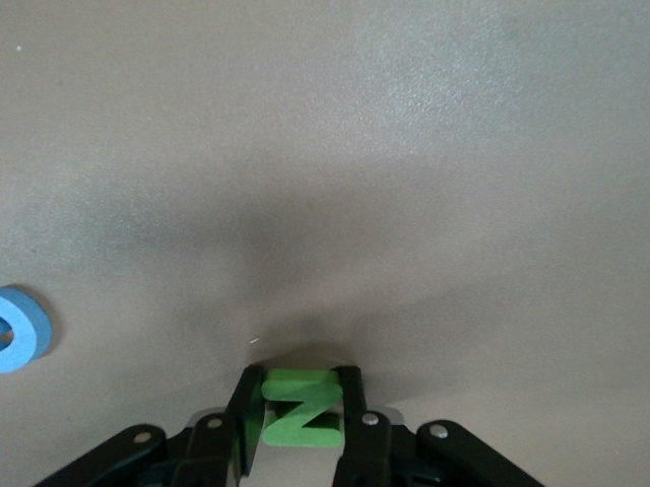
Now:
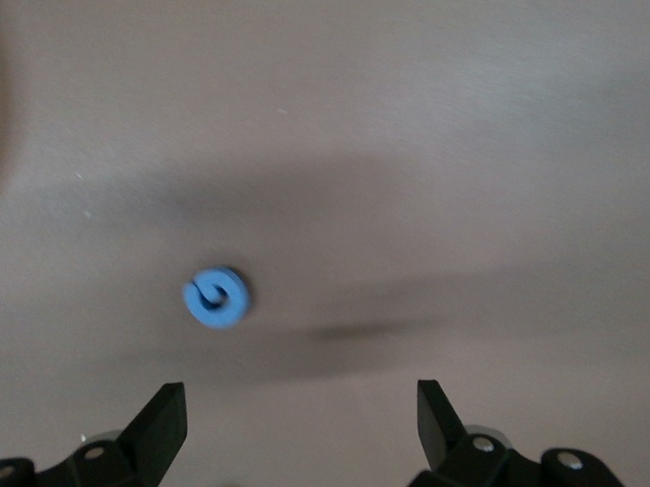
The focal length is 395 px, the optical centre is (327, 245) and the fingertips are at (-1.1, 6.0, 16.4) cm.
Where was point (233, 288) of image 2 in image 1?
[20, 318]
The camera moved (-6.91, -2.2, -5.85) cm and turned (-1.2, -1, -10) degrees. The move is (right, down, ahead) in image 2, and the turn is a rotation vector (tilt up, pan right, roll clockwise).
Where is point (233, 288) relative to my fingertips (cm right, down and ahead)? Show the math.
Match in image 1: (20, 318)
Lens distortion: small
Corrected for the turn = (20, 318) rotated by (1.2, 1, 10) degrees = (24, 256)
Parallax in x = 24 - 233 = -209 px
Pixels from centre = 24 - 327 = -303 px
Depth = (focal length * move right - pixels from centre * move ahead) / parallax = (395 * (-6.91) - (-303) * (-5.85)) / (-209) = (-2729.45 - 1772.55) / (-209) = -4502 / (-209) = 21.5 cm
Right of the camera = (x - centre x) * depth / focal length = (233 - 327) * 21.5 / 395 = -5.1 cm
Down from the camera = (y - centre y) * depth / focal length = (288 - 245) * 21.5 / 395 = 2.3 cm
Offset = (right, down, depth) - fingertips = (-5.1, 2.3, 21.5) - (-1.1, 6.0, 16.4) = (-4.0, -3.7, 5.1) cm
If I closed now, would that point be between the fingertips? no
